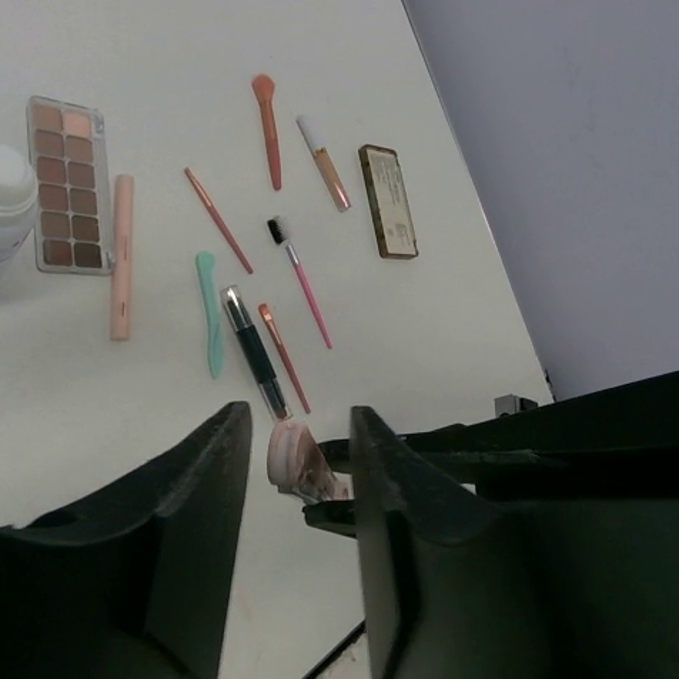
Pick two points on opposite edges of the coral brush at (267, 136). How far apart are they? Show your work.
True size ≈ 10.8 cm
Endpoints: (262, 74), (271, 181)
Size in pixels = √((271 − 262)² + (181 − 74)²) = 107 px
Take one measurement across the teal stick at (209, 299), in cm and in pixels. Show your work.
True size ≈ 10.4 cm
Endpoints: (203, 251), (219, 375)
Size in pixels = √((219 − 203)² + (375 − 251)²) = 125 px
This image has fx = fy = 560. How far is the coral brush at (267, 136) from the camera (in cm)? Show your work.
Distance from the camera = focal length × true size / size in pixels = 560 × 10.8 / 107 = 56.5 cm
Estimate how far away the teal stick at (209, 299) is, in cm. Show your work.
Distance from the camera = focal length × true size / size in pixels = 560 × 10.4 / 125 = 46.6 cm
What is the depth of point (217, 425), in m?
0.124
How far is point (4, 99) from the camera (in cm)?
39.0
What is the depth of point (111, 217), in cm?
42.0
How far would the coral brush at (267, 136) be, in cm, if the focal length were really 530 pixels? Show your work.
Distance from the camera = focal length × true size / size in pixels = 530 × 10.8 / 107 = 53.5 cm
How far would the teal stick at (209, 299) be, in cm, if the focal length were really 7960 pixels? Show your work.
Distance from the camera = focal length × true size / size in pixels = 7960 × 10.4 / 125 = 662.3 cm
